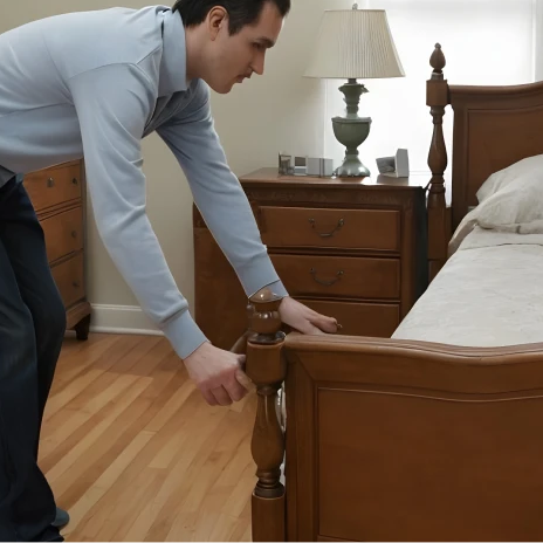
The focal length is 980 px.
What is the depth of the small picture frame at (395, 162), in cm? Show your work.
Edge pixels: (375, 162), (409, 162)
True span ≈ 12.1 cm
Span in the image = 409 − 375 = 34 px
Depth = focal length × true span ÷ span in the image = 980 × 12.1 ÷ 34 = 348.8 cm
